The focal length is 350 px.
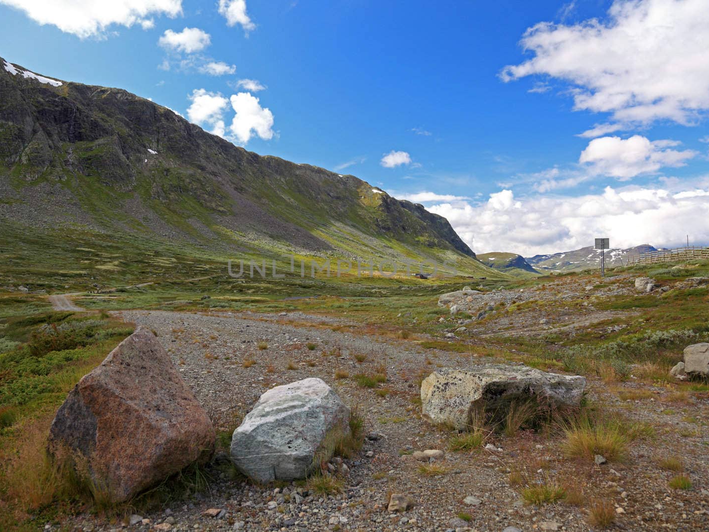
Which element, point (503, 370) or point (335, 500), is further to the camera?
point (503, 370)

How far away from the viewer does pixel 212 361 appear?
16.9 m

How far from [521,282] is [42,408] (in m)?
71.2

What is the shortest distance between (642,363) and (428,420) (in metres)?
12.9

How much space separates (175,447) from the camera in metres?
6.42

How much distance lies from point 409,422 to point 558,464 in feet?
12.6

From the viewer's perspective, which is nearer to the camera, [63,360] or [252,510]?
[252,510]

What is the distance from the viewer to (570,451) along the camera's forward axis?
24.4ft

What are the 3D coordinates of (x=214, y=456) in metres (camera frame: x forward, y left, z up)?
(7.36, 2.97, -4.05)

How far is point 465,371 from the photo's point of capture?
9670mm

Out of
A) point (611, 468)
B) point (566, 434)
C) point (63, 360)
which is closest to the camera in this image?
point (611, 468)

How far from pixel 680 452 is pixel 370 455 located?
254 inches

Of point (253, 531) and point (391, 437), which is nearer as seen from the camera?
point (253, 531)

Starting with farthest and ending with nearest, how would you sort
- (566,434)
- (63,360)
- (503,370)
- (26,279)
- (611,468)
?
(26,279) → (63,360) → (503,370) → (566,434) → (611,468)

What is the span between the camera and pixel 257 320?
35.7 metres

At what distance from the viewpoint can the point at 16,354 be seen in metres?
17.0

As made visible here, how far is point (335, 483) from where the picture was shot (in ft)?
22.0

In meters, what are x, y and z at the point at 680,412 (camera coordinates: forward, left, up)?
(10.33, -9.18, -4.15)

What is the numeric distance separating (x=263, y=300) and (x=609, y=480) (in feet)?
214

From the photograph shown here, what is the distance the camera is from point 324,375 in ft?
49.9

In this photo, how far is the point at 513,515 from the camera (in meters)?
5.72

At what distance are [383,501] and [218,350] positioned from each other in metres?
15.4

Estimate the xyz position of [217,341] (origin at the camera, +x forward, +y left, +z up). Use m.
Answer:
(22.14, 8.71, -4.83)
